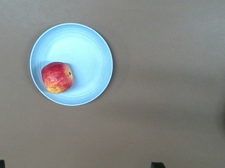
> Would the blue plate @ (82, 52) go between two walls 400 millimeters apart? Write 1 for yes and 0 for no.
1
> What width must the gripper clear to close on the apple @ (56, 78)?
68 millimeters
> For this image, determine the depth of the apple @ (56, 78).
549 millimeters
> how far is the apple @ (56, 78) from the blue plate @ (82, 52) in real life
99 millimeters
